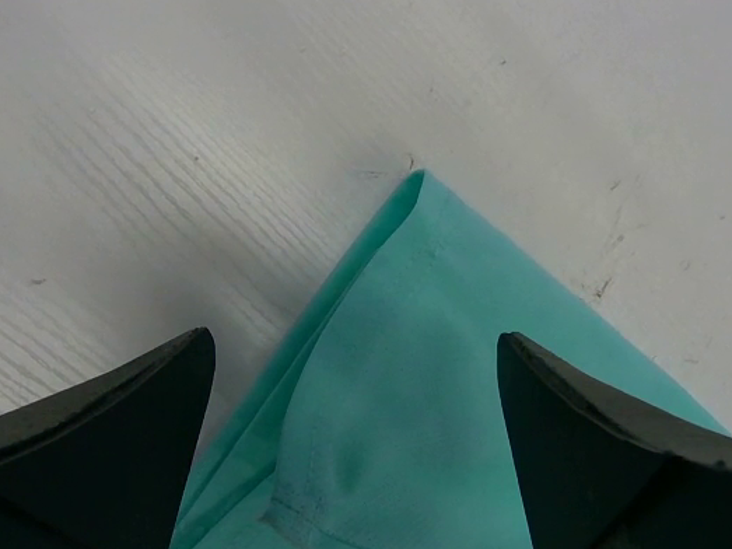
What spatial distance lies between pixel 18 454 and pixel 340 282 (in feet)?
0.416

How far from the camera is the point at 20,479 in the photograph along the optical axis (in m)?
0.069

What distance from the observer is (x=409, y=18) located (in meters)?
0.195

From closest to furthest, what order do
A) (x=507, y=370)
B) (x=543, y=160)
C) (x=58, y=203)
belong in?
(x=507, y=370), (x=58, y=203), (x=543, y=160)

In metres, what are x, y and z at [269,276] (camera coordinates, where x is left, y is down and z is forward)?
(0.032, 0.001, 0.183)

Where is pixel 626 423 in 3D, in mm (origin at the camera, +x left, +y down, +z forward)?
(-40, 23, 83)

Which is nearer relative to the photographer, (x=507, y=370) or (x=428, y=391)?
(x=507, y=370)

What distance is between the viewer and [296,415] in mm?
184

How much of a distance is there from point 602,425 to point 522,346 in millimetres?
45

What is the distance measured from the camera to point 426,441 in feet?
0.648

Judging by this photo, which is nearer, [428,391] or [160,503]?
[160,503]

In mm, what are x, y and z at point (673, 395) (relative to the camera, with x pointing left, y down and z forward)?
(-133, 52, 234)

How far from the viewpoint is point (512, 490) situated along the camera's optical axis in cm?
20.4

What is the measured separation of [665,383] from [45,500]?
9.21 inches

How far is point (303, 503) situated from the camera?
0.183 m

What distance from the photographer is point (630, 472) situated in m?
0.071

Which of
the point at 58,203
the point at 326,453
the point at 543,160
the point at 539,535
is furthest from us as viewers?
the point at 543,160

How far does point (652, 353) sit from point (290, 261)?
0.159m

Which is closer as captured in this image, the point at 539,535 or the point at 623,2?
the point at 539,535

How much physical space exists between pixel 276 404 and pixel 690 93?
21.4 cm

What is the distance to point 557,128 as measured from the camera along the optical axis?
0.702ft

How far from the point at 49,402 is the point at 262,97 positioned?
0.120 m

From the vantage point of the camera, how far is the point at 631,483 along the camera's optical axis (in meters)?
0.070
